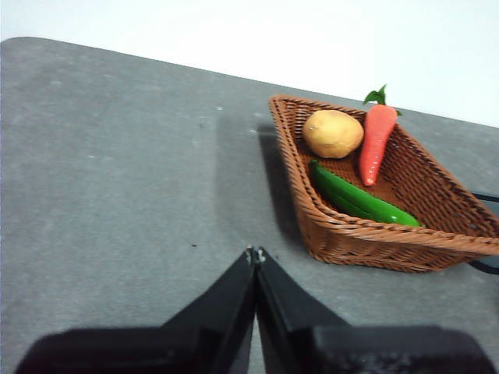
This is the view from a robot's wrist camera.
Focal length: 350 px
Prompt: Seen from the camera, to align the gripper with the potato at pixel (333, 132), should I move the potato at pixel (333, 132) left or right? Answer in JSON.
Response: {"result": "left"}

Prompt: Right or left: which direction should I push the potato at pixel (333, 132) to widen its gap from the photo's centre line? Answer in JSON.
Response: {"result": "right"}

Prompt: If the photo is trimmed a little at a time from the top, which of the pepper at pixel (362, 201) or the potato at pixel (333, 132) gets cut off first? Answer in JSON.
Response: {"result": "the potato"}

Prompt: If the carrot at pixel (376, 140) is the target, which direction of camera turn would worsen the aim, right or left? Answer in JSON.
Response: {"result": "left"}

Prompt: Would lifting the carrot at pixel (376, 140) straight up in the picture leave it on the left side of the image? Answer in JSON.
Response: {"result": "no"}

